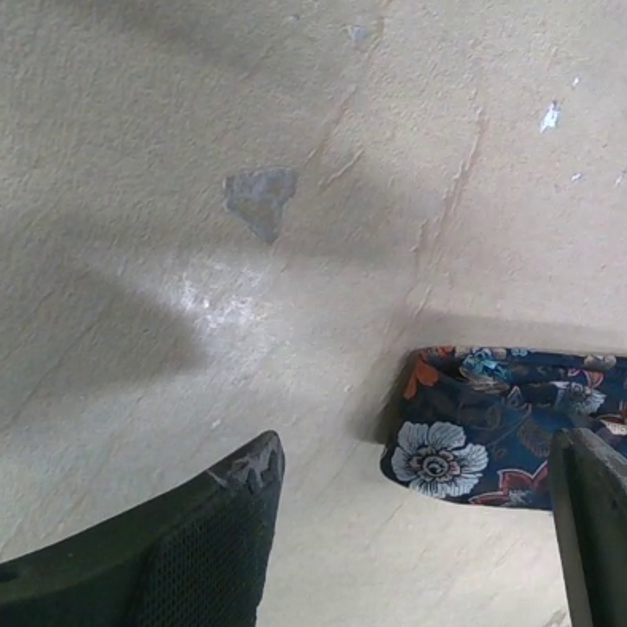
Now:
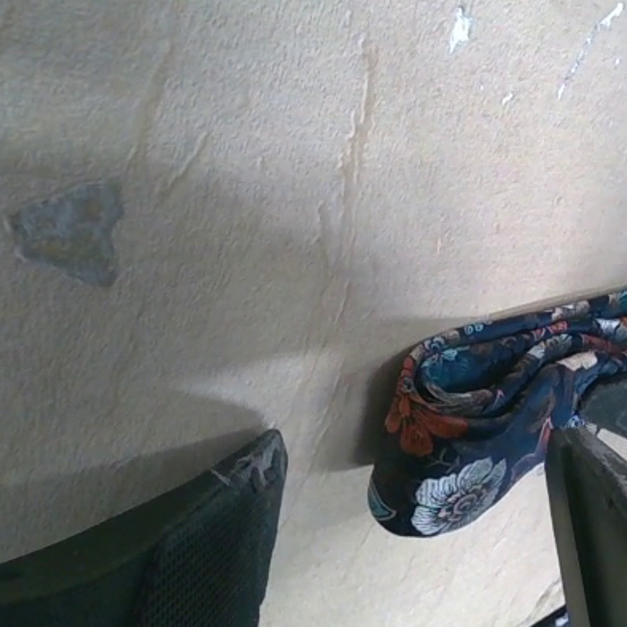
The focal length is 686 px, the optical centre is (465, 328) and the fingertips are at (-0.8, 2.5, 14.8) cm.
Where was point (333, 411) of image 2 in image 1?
[385, 384]
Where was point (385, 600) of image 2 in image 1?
[394, 584]
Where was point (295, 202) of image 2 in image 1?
[407, 216]
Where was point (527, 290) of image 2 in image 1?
[565, 336]
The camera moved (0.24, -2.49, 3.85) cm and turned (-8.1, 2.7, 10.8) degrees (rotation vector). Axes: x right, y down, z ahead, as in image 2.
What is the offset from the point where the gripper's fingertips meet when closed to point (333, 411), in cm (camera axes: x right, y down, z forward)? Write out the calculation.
Match in image 1: (385, 384)
Lens distortion: small
Without the rotation = (385, 384) rotated by (8.1, -2.7, -10.8) degrees = (355, 305)
Parallax in y = 305 - 411 = -106 px
Pixels from centre = 305 - 328 = -23 px
Depth = (focal length · move down - pixels from centre · move ahead) / parallax = (686 · (-2.49) - (-23) · 3.85) / (-106) = (-1708.14 - (-88.55)) / (-106) = -1619.59 / (-106) = 15.3 cm
Right of the camera = (x - centre x) · depth / focal length = (333 - 465) · 15.3 / 686 = -2.9 cm
Down from the camera = (y - centre y) · depth / focal length = (411 - 328) · 15.3 / 686 = 1.9 cm
From the fingertips = (right, down, depth) - fingertips = (-2.9, 1.9, 15.3) - (-0.8, 2.5, 14.8) = (-2.1, -0.6, 0.5) cm
Between the fingers? maybe
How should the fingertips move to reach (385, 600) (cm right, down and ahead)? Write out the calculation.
Match in image 1: (394, 584)
Lens distortion: small
Without the rotation = (394, 584) rotated by (8.1, -2.7, -10.8) degrees = (404, 491)
Parallax in y = 491 - 600 = -109 px
Pixels from centre = 491 - 328 = 163 px
Depth = (focal length · move down - pixels from centre · move ahead) / parallax = (686 · (-2.49) - 163 · 3.85) / (-109) = (-1708.14 - 627.55) / (-109) = -2335.69 / (-109) = 21.4 cm
Right of the camera = (x - centre x) · depth / focal length = (385 - 465) · 21.4 / 686 = -2.5 cm
Down from the camera = (y - centre y) · depth / focal length = (600 - 328) · 21.4 / 686 = 8.5 cm
From the fingertips = (right, down, depth) - fingertips = (-2.5, 8.5, 21.4) - (-0.8, 2.5, 14.8) = (-1.7, 6.0, 6.6) cm
Between the fingers? no
